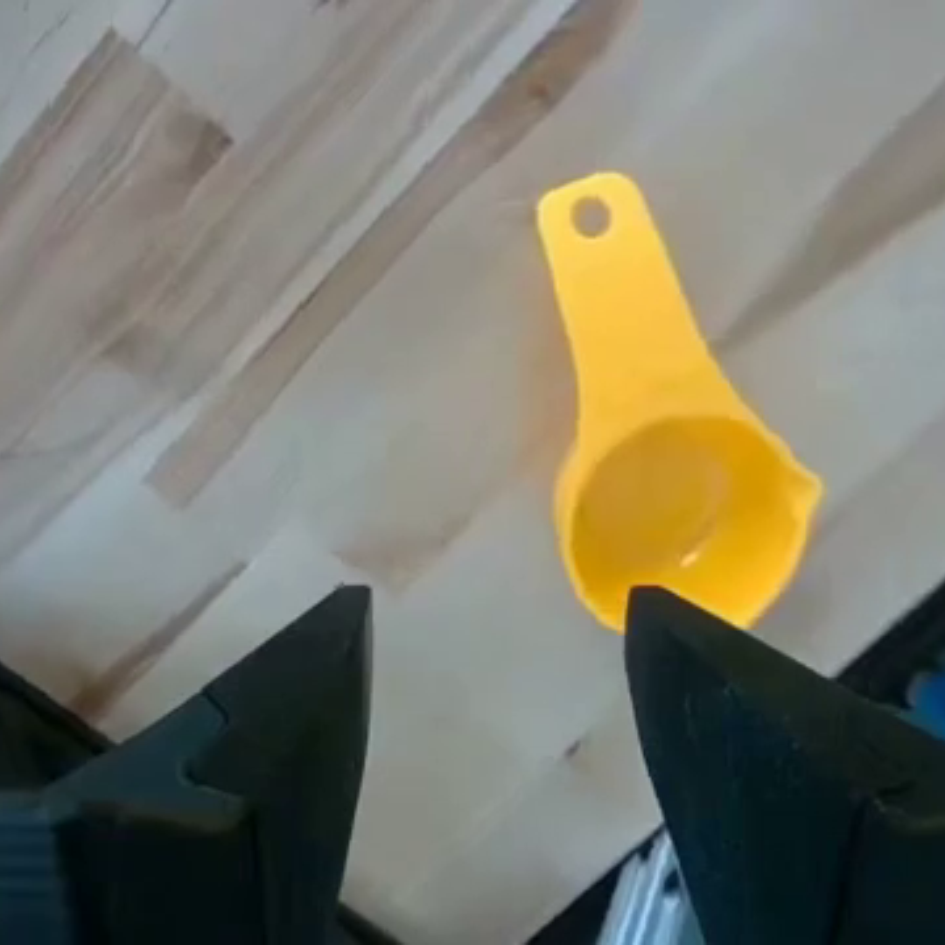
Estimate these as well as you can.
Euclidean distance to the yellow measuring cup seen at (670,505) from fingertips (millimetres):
179
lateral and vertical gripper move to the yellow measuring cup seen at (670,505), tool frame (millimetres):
right by 66; down by 46
